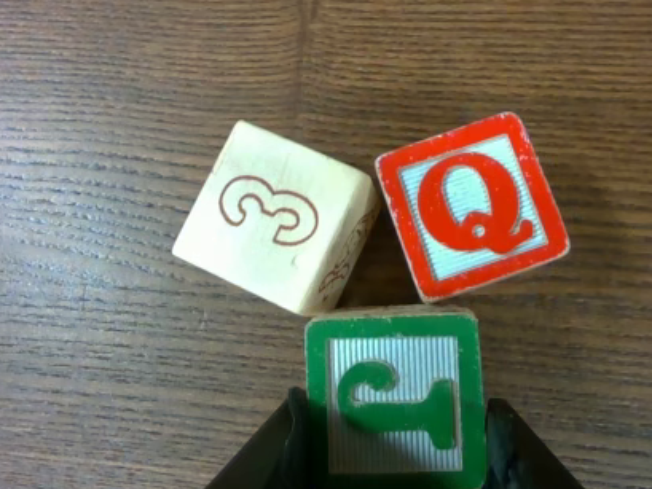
**Question:** Nudge the plain pale block at (286, 209) a little rightward in the picture: are the red-lettered block at (463, 180) and the plain pale block at (286, 209) then closer together or further apart?
1) closer together 2) further apart
**Answer:** 1

**Question:** To stack the plain pale block at (286, 209) on top of the red-lettered block at (463, 180), which way across the picture must the plain pale block at (286, 209) be moved, right or left?
1) right 2) left
**Answer:** 1

